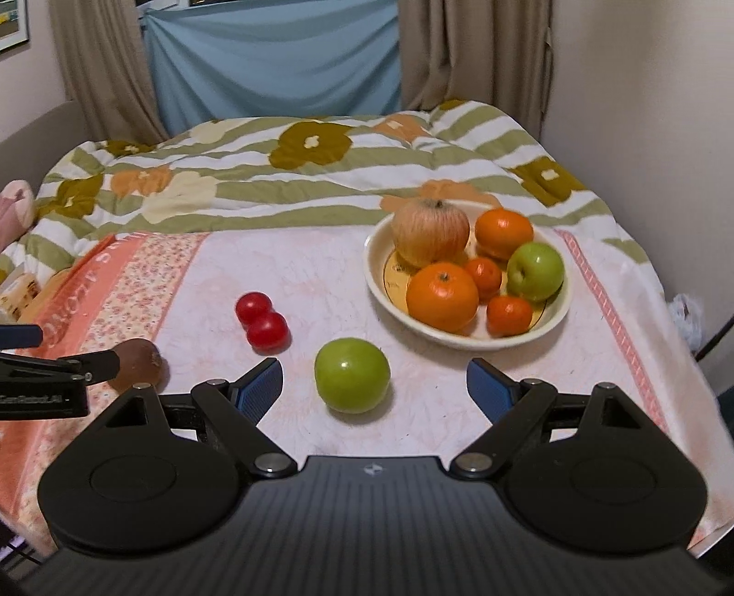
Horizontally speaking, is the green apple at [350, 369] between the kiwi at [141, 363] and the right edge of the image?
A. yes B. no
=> A
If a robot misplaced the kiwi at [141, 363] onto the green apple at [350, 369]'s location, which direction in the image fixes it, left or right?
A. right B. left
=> B
